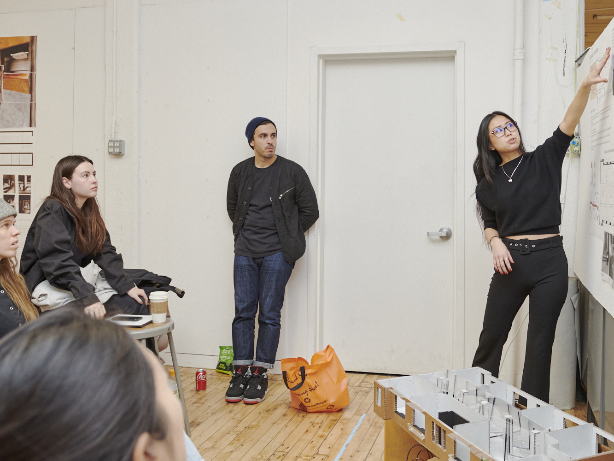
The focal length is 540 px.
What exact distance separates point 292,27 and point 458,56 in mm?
1111

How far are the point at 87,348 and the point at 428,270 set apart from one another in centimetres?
329

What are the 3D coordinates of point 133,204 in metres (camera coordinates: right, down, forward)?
(-1.26, -0.19, 3.91)

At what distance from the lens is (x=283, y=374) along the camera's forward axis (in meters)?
3.00

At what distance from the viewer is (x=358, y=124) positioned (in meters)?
3.69

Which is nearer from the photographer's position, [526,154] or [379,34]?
[526,154]

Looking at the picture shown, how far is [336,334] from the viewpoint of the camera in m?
3.77

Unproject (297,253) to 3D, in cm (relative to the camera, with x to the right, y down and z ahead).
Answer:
(-6, 15, 346)

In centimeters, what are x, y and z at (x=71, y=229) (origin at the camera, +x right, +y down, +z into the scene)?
(-116, 0, 264)

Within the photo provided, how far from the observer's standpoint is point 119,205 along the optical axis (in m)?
3.93

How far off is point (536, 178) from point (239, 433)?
190 cm

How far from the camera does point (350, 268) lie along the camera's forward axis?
12.3 feet

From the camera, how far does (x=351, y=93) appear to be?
146 inches

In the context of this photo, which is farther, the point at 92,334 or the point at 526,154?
the point at 526,154

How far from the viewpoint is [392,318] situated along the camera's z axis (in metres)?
3.67

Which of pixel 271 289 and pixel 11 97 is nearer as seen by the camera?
pixel 271 289

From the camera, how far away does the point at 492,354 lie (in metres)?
2.63

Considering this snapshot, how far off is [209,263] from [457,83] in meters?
2.07

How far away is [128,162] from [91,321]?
3.62m

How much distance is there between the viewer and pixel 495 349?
8.62ft

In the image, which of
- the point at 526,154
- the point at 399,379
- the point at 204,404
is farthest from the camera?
the point at 204,404

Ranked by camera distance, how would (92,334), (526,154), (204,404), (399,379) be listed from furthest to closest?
(204,404)
(526,154)
(399,379)
(92,334)

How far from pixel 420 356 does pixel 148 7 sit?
3.11 m
